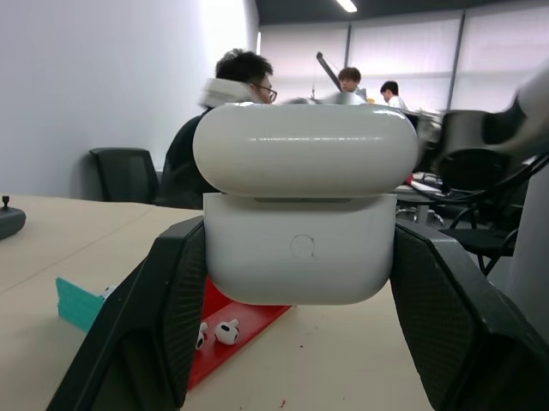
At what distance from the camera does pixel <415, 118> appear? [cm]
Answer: 34.2 centimeters
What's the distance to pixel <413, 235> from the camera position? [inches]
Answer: 3.3 inches
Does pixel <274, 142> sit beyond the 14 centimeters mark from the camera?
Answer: No
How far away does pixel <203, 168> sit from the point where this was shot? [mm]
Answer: 83 millimeters
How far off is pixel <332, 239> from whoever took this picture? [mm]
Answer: 84 millimeters
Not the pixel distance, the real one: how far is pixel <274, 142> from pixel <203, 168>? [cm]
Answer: 1.9 centimeters
